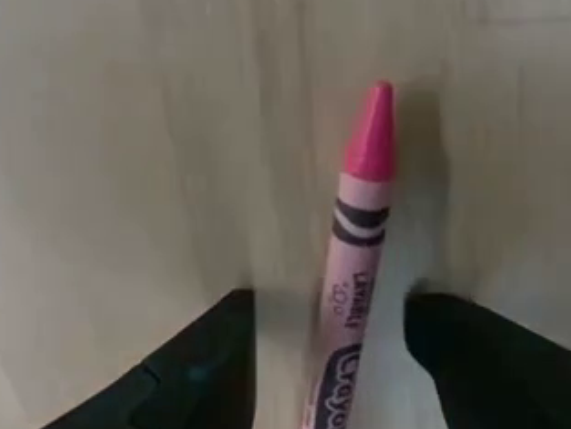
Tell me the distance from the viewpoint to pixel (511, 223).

~86 mm

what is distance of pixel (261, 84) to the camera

~80 mm

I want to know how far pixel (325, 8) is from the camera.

~74 mm

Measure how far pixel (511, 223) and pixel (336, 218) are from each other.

~26 mm

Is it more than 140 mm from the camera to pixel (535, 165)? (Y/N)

N

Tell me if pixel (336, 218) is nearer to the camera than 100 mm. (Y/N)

Y

